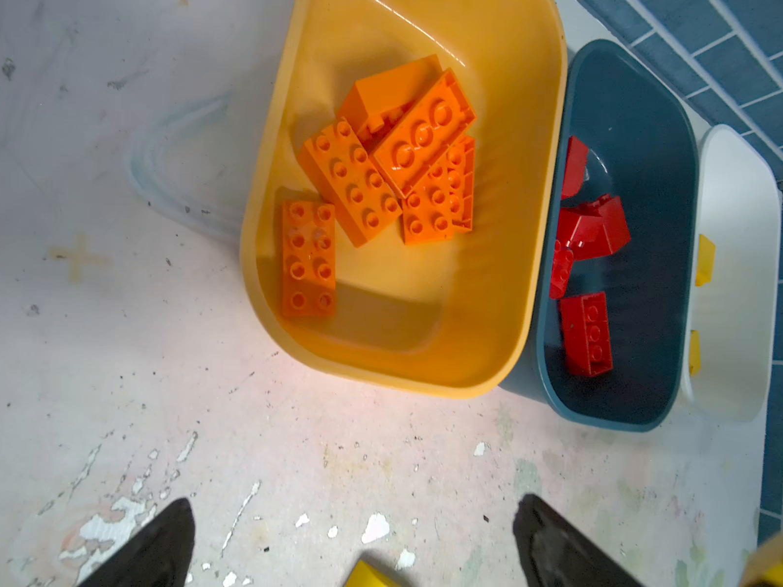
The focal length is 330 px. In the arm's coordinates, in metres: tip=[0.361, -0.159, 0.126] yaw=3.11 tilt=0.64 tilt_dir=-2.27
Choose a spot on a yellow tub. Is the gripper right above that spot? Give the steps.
Yellow tub: at (426, 328)
Spot straight below the gripper: (270, 412)
Offset right in the image: about 0.109 m
Offset up in the image: about 0.045 m
Image right, in the arm's axes = (cos(yaw), sin(yaw)) = (cos(3.11), sin(3.11)) = (-1.000, 0.032)
Image up, in the arm's axes = (-sin(yaw), cos(yaw)) = (-0.032, -1.000)
Move = offset right * image right + offset up * image up = 0.109 * (-1.000, 0.032) + 0.045 * (-0.032, -1.000) = (-0.110, -0.042) m
New position = tip + move = (0.361, -0.159) + (-0.110, -0.042) = (0.251, -0.201) m
Length of the move = sqrt((-0.110)^2 + (-0.042)^2) = 0.118 m
Lined up (within 0.02 m)? 0.118 >= 0.02, so no
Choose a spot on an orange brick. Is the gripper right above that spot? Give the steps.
Orange brick: at (383, 94)
Spot straight below the gripper: (270, 412)
Offset right in the image: about 0.058 m
Offset up in the image: about 0.175 m
Image right, in the arm's axes = (cos(yaw), sin(yaw)) = (cos(3.11), sin(3.11)) = (-1.000, 0.032)
Image up, in the arm's axes = (-sin(yaw), cos(yaw)) = (-0.032, -1.000)
Move = offset right * image right + offset up * image up = 0.058 * (-1.000, 0.032) + 0.175 * (-0.032, -1.000) = (-0.064, -0.173) m
New position = tip + move = (0.361, -0.159) + (-0.064, -0.173) = (0.297, -0.332) m
Length of the move = sqrt((-0.064)^2 + (-0.173)^2) = 0.184 m
Lined up (within 0.02 m)? 0.184 >= 0.02, so no
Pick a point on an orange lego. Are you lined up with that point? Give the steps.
Orange lego: at (334, 160)
Spot straight below the gripper: (270, 412)
Offset right in the image: about 0.032 m
Offset up in the image: about 0.139 m
Image right, in the arm's axes = (cos(yaw), sin(yaw)) = (cos(3.11), sin(3.11)) = (-1.000, 0.032)
Image up, in the arm's axes = (-sin(yaw), cos(yaw)) = (-0.032, -1.000)
Move = offset right * image right + offset up * image up = 0.032 * (-1.000, 0.032) + 0.139 * (-0.032, -1.000) = (-0.036, -0.138) m
New position = tip + move = (0.361, -0.159) + (-0.036, -0.138) = (0.325, -0.297) m
Length of the move = sqrt((-0.036)^2 + (-0.138)^2) = 0.143 m
Lined up (within 0.02 m)? 0.143 >= 0.02, so no
